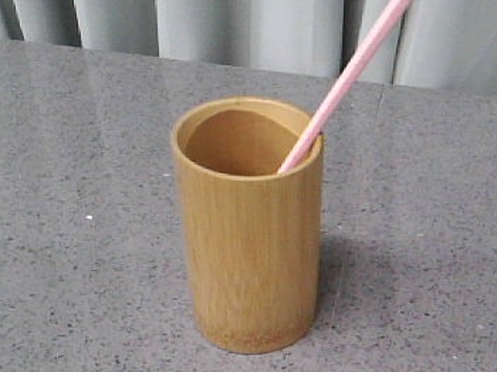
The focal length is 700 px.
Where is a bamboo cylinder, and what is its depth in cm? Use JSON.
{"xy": [249, 219], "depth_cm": 34.4}
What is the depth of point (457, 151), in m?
0.600
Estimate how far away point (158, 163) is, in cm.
56.8
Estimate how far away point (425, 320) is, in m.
0.444
